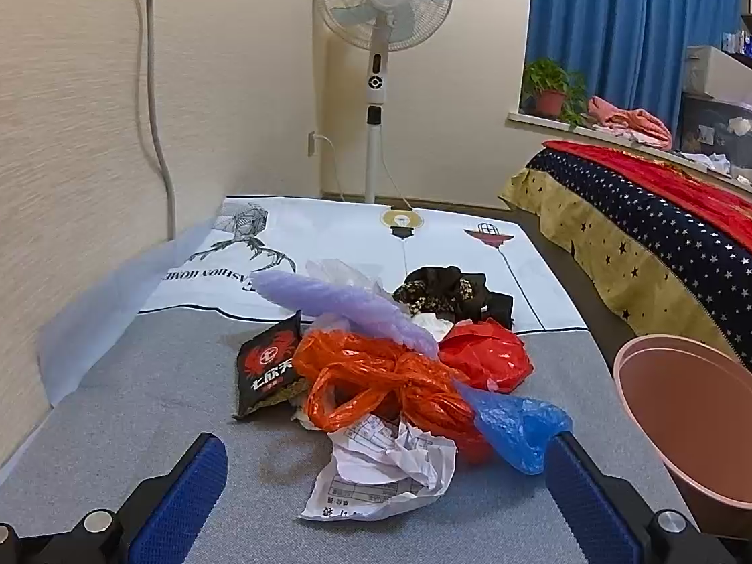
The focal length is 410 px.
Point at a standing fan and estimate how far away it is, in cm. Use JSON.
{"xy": [381, 12], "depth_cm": 101.8}
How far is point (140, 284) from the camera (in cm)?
38.4
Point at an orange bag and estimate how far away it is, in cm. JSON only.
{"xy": [374, 380], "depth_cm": 23.4}
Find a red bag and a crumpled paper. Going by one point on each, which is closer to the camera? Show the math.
Red bag: at (488, 354), depth ~ 31.7 cm
Crumpled paper: at (388, 474), depth ~ 21.4 cm
Depths: 21.4 < 31.7
Closer to the camera: crumpled paper
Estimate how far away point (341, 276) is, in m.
0.33
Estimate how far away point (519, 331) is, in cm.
39.0
